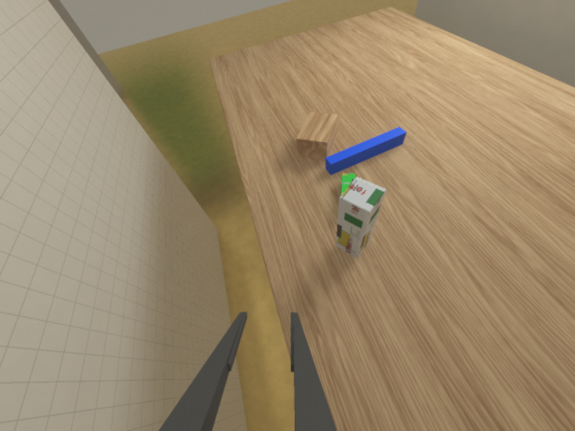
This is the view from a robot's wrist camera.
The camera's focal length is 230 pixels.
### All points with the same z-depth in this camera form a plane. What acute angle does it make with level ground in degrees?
35

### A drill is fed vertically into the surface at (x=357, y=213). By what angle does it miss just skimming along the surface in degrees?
0

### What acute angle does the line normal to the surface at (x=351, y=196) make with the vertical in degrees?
0

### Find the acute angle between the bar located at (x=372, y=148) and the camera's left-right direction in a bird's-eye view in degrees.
24

